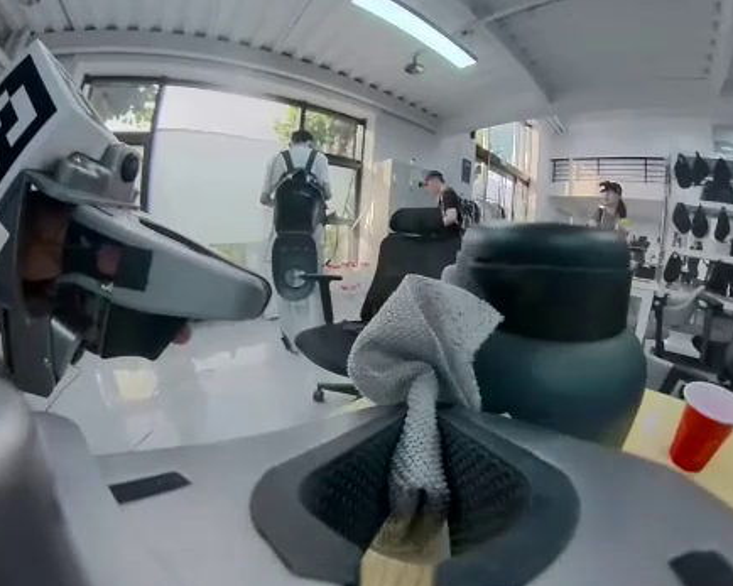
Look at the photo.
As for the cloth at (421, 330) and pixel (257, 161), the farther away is pixel (257, 161).
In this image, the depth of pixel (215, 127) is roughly two hundred fifty-two centimetres.
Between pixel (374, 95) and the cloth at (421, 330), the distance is three hundred ninety-four centimetres.
